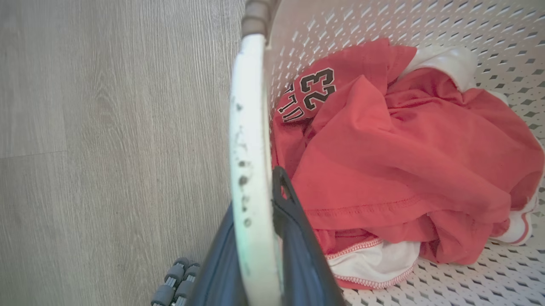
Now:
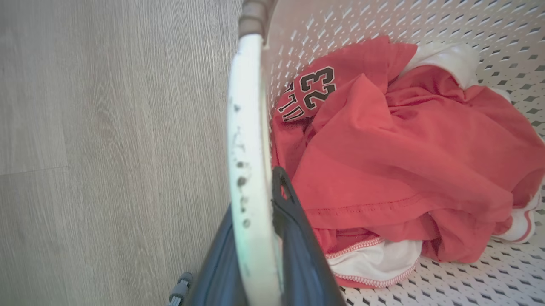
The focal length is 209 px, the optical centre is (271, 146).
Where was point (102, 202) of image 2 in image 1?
[100, 187]
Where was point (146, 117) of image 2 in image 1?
[146, 104]
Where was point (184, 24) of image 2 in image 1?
[186, 14]
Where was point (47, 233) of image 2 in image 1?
[43, 217]
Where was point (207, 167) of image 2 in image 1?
[205, 154]
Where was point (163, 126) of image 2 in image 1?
[162, 113]
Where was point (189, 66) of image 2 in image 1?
[190, 54]
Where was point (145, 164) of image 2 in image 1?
[144, 150]
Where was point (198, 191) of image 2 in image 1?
[195, 179]
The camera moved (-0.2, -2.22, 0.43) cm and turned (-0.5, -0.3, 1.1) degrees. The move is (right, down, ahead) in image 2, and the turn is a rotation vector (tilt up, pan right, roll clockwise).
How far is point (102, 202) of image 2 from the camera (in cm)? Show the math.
Match in image 1: (100, 187)
Lens distortion: small
Corrected for the turn = (100, 187) rotated by (0.5, 0.3, -1.1) degrees = (103, 188)
Shift in y = 188 - 202 = -14 px
Pixels from centre = 188 - 146 = 42 px
Depth = (focal length · move down - pixels from centre · move ahead) / shift = (209 · (-2.22) - 42 · 0.43) / (-14) = (-463.98 - 18.06) / (-14) = -482.04 / (-14) = 34.4 cm
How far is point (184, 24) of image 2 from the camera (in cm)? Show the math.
Match in image 1: (186, 14)
Lens distortion: small
Corrected for the turn = (186, 14) rotated by (0.5, 0.3, -1.1) degrees = (184, 13)
Shift in y = 13 - 24 = -11 px
Pixels from centre = 13 - 146 = -133 px
Depth = (focal length · move down - pixels from centre · move ahead) / shift = (209 · (-2.22) - (-133) · 0.43) / (-11) = (-463.98 - (-57.19)) / (-11) = -406.79 / (-11) = 37.0 cm
